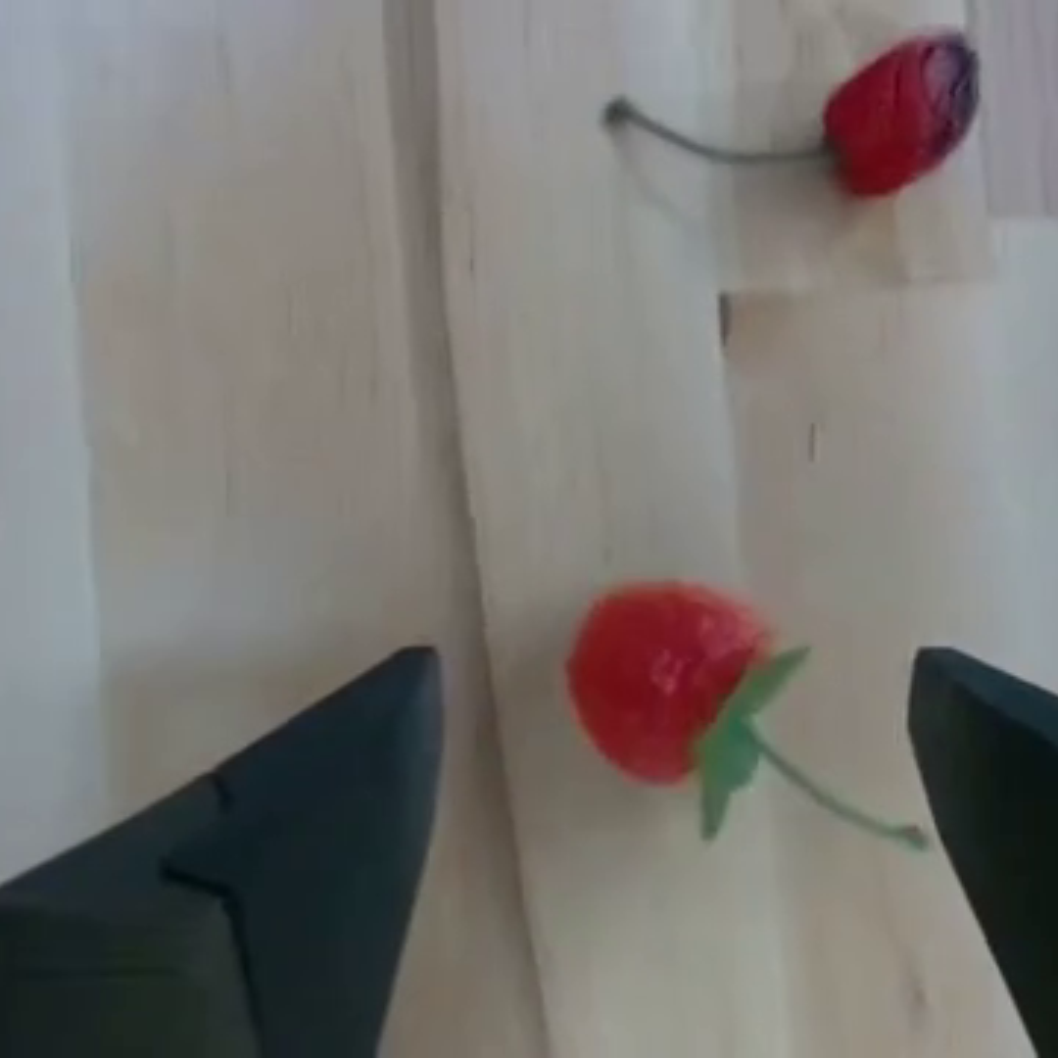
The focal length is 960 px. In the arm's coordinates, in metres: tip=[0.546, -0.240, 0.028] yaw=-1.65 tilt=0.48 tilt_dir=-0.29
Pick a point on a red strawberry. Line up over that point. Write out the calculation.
Red strawberry: pixel (662, 683)
Where the gripper would land: (698, 682)
Offset right in the image ≈ -0.004 m
Offset up in the image ≈ 0.001 m
Image right, in the arm's axes = (cos(yaw), sin(yaw)) = (cos(-1.65), sin(-1.65)) = (-0.079, -0.997)
Image up, in the arm's axes = (-sin(yaw), cos(yaw)) = (0.997, -0.079)
Move = offset right × image right + offset up × image up = -0.004 × (-0.079, -0.997) + 0.001 × (0.997, -0.079) = (0.001, 0.004) m
Goal = tip + move = (0.546, -0.240) + (0.001, 0.004) = (0.547, -0.236) m
Length of the move = √(0.001² + 0.004²) = 0.004 m
Lined up already (within 0.02 m)? 0.004 < 0.02, so yes
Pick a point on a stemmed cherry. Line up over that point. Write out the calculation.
Stemmed cherry: pixel (897, 110)
Where the gripper would land: (698, 682)
Offset right in the image ≈ 0.028 m
Offset up in the image ≈ 0.076 m
Image right, in the arm's axes = (cos(yaw), sin(yaw)) = (cos(-1.65), sin(-1.65)) = (-0.079, -0.997)
Image up, in the arm's axes = (-sin(yaw), cos(yaw)) = (0.997, -0.079)
Move = offset right × image right + offset up × image up = 0.028 × (-0.079, -0.997) + 0.076 × (0.997, -0.079) = (0.074, -0.034) m
Goal = tip + move = (0.546, -0.240) + (0.074, -0.034) = (0.620, -0.274) m
Length of the move = √(0.074² + (-0.034)²) = 0.081 m
Lined up already (within 0.02 m)? 0.081 ≥ 0.02, so no
